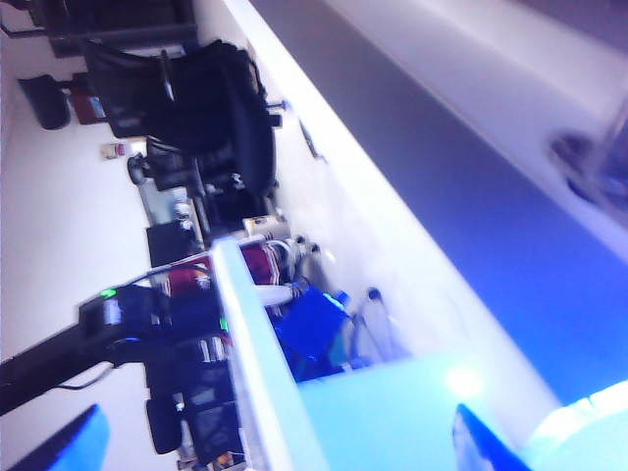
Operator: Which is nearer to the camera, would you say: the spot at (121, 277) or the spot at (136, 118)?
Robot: spot at (136, 118)
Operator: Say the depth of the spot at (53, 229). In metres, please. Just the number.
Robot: 3.7
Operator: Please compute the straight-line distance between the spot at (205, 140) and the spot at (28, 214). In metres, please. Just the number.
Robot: 2.7
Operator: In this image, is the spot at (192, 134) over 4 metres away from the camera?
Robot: no
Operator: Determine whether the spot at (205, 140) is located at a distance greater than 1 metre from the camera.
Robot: yes
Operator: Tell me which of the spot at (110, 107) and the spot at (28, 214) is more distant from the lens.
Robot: spot at (28, 214)
